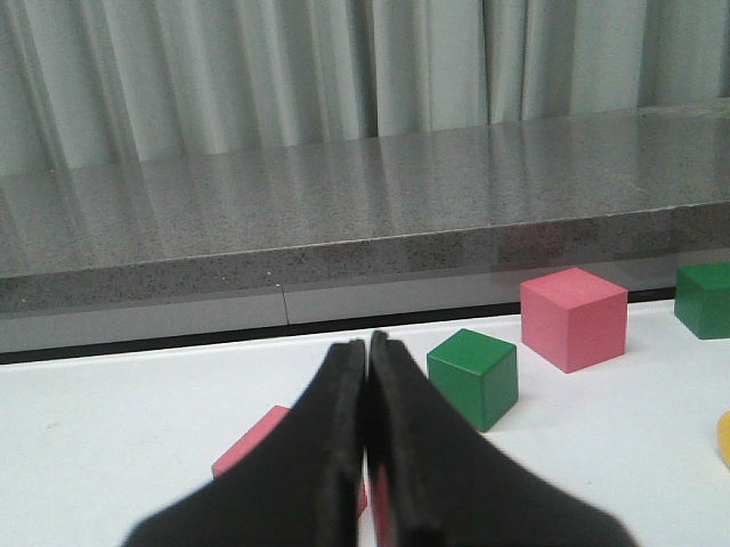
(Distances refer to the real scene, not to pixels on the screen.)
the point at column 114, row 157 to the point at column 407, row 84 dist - 63 cm
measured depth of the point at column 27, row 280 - 55 cm
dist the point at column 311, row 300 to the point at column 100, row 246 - 24 cm
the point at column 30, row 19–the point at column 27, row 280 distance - 73 cm
